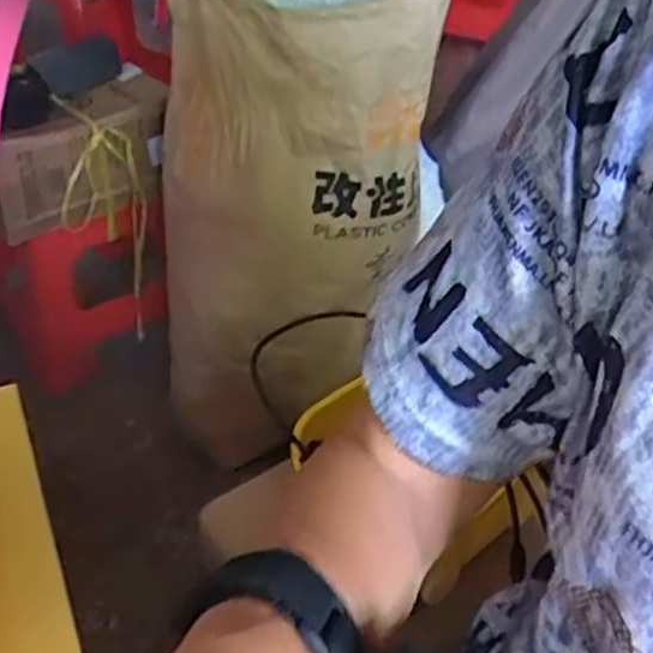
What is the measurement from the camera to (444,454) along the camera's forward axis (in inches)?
12.54

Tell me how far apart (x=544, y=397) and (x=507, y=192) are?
77 millimetres

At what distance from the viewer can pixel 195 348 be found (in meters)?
1.051

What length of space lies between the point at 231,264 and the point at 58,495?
0.373 metres

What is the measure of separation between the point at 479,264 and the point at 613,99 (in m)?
0.074

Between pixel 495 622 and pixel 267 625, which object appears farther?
pixel 495 622

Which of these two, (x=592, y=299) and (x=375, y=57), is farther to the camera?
(x=375, y=57)

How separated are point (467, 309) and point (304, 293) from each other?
68.0cm

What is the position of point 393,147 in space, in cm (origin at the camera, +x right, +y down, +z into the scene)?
(7.4, -19.9, 89.4)

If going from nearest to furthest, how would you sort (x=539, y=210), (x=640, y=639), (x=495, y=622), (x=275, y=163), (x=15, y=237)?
(x=640, y=639) < (x=539, y=210) < (x=495, y=622) < (x=275, y=163) < (x=15, y=237)

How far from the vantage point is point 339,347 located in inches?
42.22

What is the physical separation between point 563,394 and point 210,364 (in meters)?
0.816

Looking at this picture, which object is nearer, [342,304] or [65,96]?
[342,304]

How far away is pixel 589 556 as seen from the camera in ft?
0.803

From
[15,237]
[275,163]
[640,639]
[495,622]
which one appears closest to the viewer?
[640,639]

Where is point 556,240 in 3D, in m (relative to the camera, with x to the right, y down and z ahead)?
(0.075, -0.028, 0.266)

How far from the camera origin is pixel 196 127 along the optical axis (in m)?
0.965

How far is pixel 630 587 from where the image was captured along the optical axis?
232mm

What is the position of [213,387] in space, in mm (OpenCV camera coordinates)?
(-153, 82, 1088)

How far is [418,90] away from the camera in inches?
34.55

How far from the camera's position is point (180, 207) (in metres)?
0.992

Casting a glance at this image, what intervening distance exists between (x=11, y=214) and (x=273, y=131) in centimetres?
40.5

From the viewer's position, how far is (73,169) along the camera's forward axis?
1.136 meters
